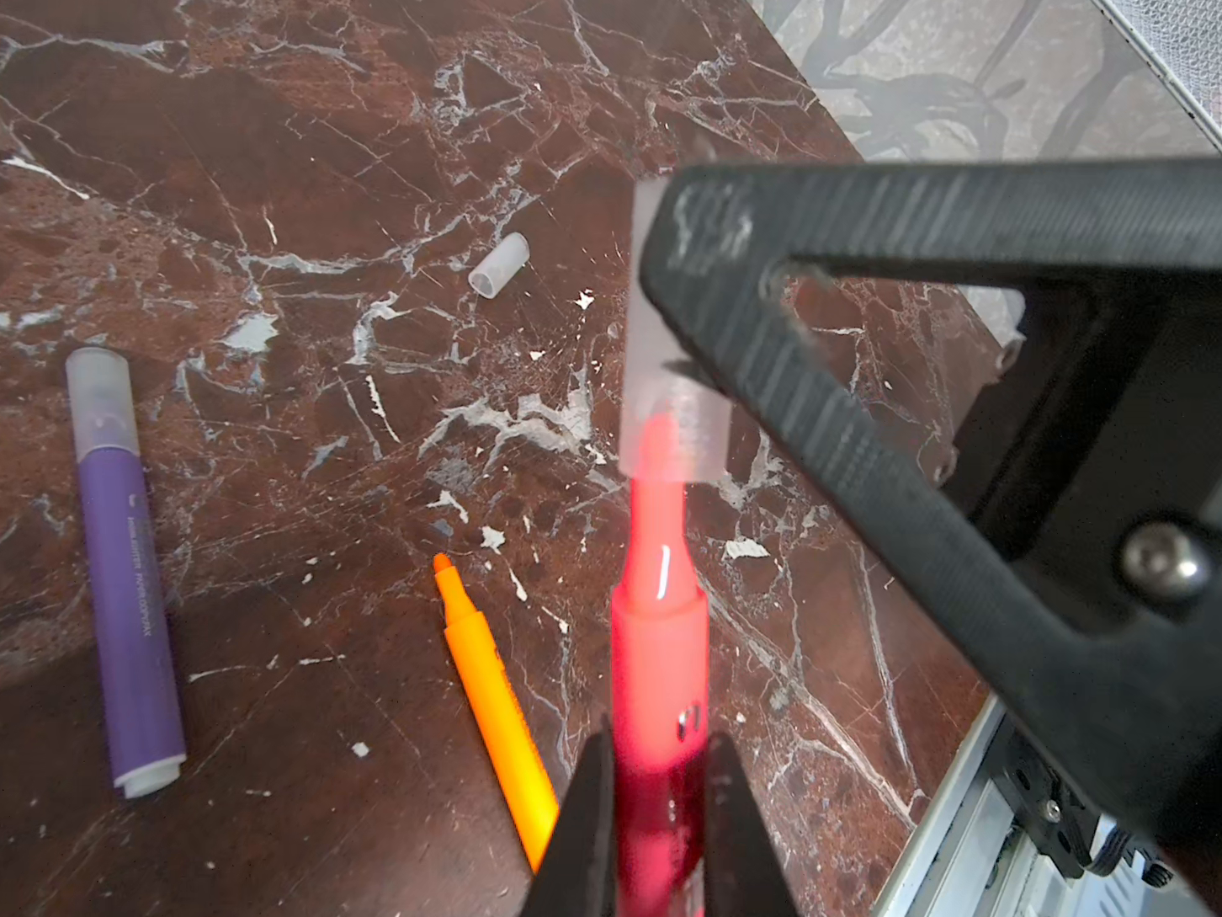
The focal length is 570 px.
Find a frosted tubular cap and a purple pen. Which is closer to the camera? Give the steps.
Frosted tubular cap: pixel (96, 370), depth ≈ 19.1 cm
Purple pen: pixel (130, 616), depth ≈ 16.8 cm
Compare the depths: 16.8 < 19.1
Closer: purple pen
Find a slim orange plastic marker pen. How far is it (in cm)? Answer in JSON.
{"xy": [523, 777], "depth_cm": 19.9}
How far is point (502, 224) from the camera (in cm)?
31.7
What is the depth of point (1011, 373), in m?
0.093
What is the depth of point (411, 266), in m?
0.279
